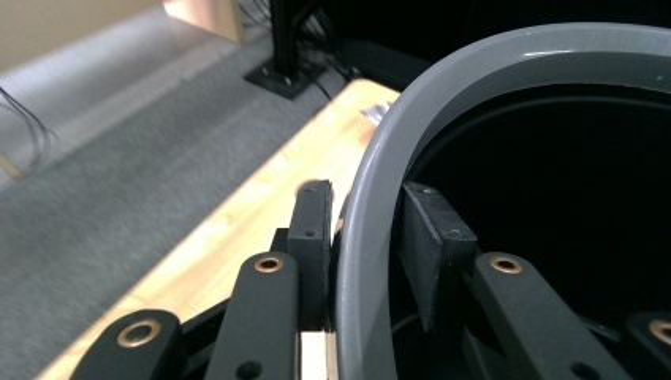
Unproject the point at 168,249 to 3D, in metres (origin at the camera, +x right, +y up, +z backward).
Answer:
(-0.538, -0.192, -1.104)

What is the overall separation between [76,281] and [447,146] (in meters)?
1.255

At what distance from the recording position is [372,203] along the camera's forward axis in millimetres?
88

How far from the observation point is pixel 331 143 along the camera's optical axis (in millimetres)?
498

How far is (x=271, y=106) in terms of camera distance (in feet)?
5.011

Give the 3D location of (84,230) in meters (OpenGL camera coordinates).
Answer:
(-0.838, -0.135, -1.139)

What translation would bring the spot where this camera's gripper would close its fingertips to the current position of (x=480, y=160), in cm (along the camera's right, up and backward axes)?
(5.8, 2.1, -4.7)

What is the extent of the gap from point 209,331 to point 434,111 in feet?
0.285

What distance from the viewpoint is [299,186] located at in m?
0.451

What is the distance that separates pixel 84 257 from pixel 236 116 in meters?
0.766

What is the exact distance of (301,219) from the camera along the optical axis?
0.269 feet

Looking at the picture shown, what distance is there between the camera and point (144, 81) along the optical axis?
64.07 inches

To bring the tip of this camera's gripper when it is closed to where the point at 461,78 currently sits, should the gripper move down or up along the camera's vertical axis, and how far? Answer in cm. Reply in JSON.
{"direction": "up", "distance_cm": 4.6}

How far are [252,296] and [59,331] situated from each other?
1.219 metres

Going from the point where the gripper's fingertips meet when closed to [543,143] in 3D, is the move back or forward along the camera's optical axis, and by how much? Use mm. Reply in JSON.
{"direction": "forward", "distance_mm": 52}

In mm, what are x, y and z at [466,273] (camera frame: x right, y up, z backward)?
(28, -18, -72)

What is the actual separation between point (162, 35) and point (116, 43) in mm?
234

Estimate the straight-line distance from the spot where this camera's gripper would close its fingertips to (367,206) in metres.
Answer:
0.027

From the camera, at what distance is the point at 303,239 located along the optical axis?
75 mm

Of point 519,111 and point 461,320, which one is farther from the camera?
point 519,111

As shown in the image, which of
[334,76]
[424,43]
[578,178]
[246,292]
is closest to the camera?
[246,292]

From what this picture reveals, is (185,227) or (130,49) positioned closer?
(185,227)

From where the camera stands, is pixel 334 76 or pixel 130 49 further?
pixel 130 49

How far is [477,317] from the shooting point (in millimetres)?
67

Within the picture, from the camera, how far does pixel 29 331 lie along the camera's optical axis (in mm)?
943

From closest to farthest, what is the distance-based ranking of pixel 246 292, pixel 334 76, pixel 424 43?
pixel 246 292 → pixel 424 43 → pixel 334 76

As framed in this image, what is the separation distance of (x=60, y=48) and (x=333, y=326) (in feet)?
5.231
